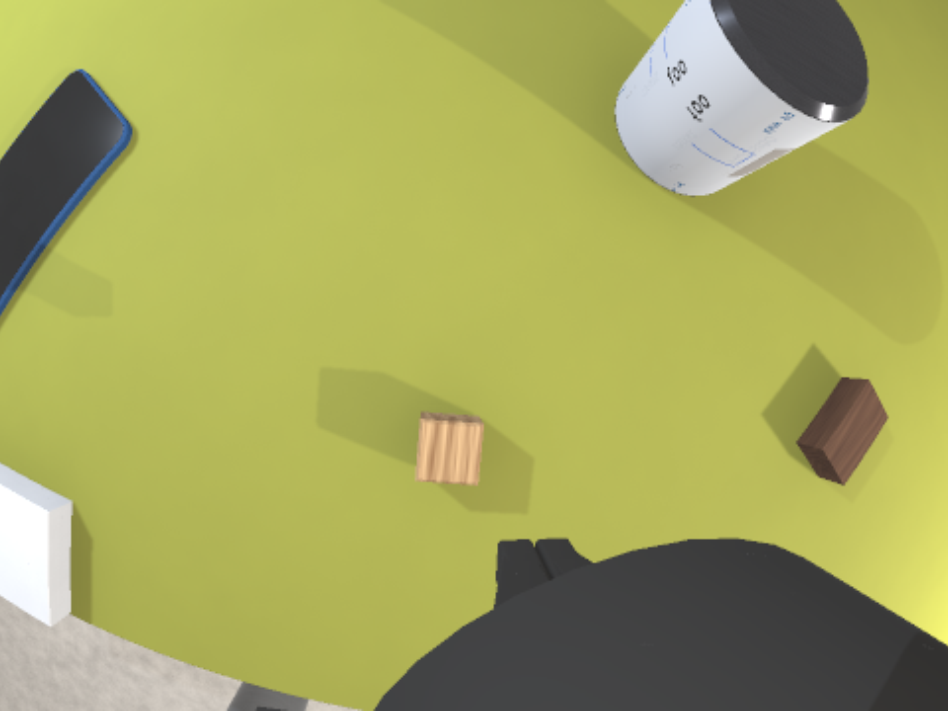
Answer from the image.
left/right distance from the fingertips to the block near (844,429)
(in cm) Roughly is fine. Digits only. Use signs: + is right. +19
Is the block near (449,449) on the gripper's line, within 1.1cm? no
I'm aiming for the box near (14,536): left or right from here? left
Determine whether the phone is positioned to the right of the gripper in the frame. no
To aim at the can, where should the TCP go, across and up or down? (in cm) Roughly is fine. Digits only. Count right and down as positive. [+7, -15]
